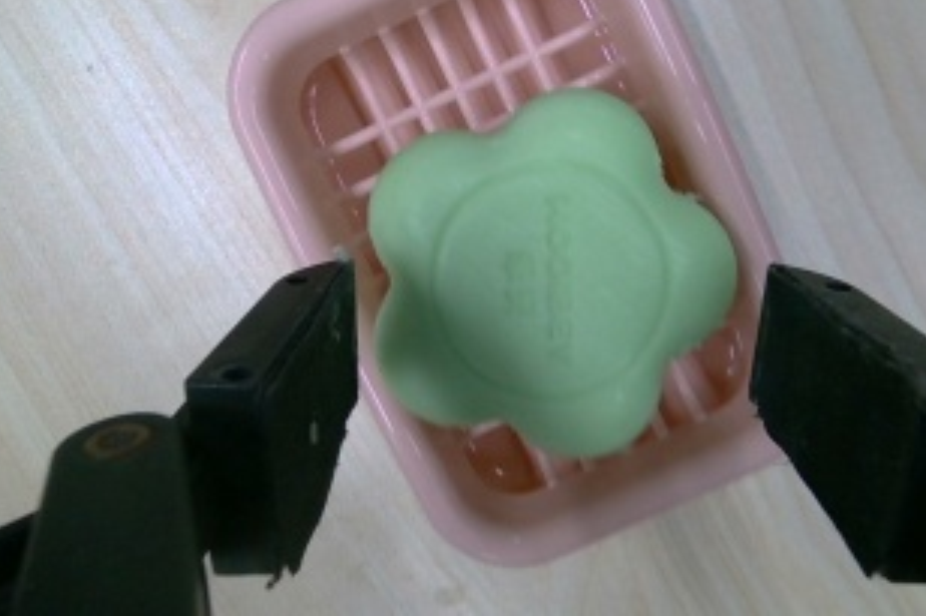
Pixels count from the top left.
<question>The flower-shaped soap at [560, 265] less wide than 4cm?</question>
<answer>no</answer>
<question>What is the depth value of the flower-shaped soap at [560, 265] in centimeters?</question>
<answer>I'd estimate 10.6cm.</answer>
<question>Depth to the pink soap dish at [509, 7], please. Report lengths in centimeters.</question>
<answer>About 13.7cm.</answer>
